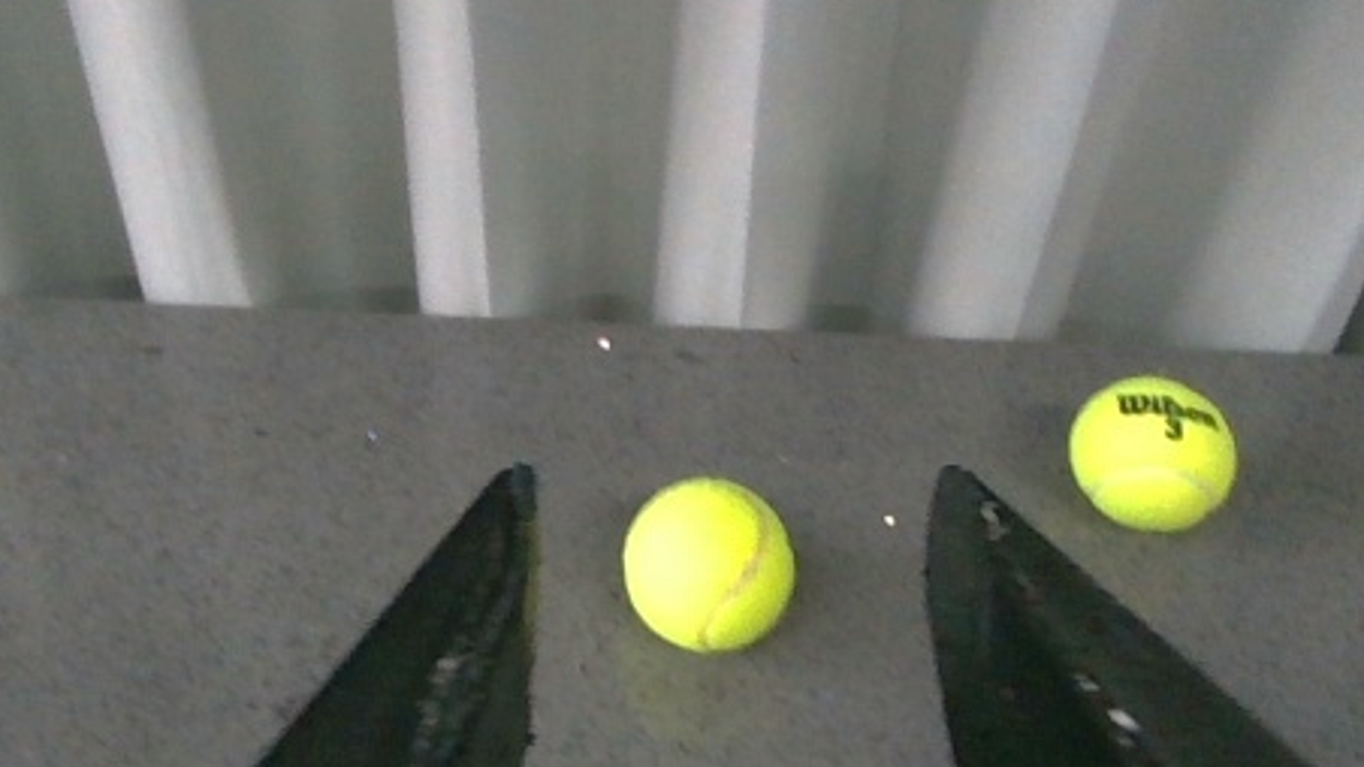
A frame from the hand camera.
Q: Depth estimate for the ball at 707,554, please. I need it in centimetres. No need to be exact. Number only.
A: 46
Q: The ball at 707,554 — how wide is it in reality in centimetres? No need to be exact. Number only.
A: 7
